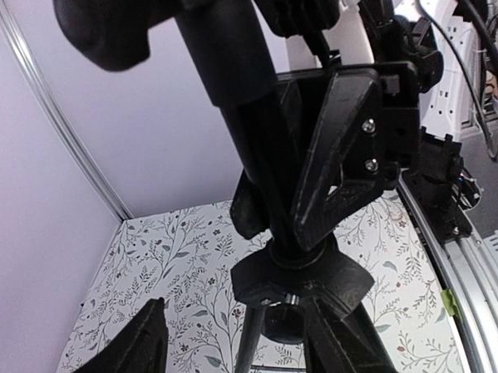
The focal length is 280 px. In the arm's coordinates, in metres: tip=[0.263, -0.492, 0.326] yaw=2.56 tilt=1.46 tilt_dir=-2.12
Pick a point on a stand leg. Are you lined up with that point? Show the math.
Stand leg: at (254, 316)
Where the gripper would land if lowered vertically: (235, 313)
Offset right in the image ≈ -0.009 m (measured parallel to the ground, though from here the point appears right of the landing spot)
Offset up in the image ≈ 0.028 m
Image right, in the arm's axes = (cos(yaw), sin(yaw)) = (cos(2.56), sin(2.56)) = (-0.836, 0.549)
Image up, in the arm's axes = (-sin(yaw), cos(yaw)) = (-0.549, -0.836)
Move = offset right * image right + offset up * image up = -0.009 * (-0.836, 0.549) + 0.028 * (-0.549, -0.836) = (-0.008, -0.028) m
Target = tip + move = (0.263, -0.492) + (-0.008, -0.028) = (0.255, -0.520) m
Distance to move = sqrt((-0.008)^2 + (-0.028)^2) = 0.029 m
Lined up (within 0.02 m)? 0.029 >= 0.02, so no
